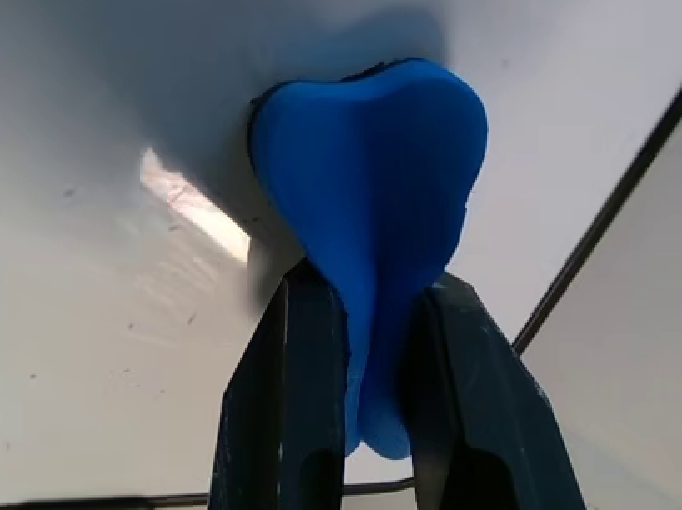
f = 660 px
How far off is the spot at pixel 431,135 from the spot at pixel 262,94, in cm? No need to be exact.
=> About 3 cm
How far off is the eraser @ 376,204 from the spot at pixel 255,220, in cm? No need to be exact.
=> About 3 cm
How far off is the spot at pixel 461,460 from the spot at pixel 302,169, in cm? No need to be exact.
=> About 5 cm
